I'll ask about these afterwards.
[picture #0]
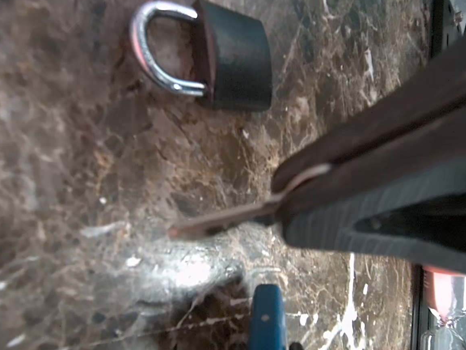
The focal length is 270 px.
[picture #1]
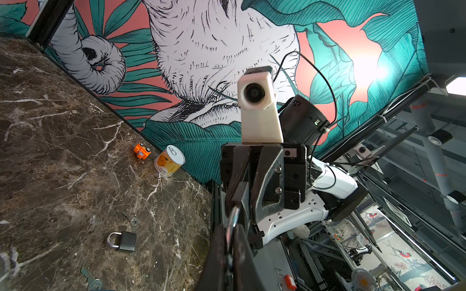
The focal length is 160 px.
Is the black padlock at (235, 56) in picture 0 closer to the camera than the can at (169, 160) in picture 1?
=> yes
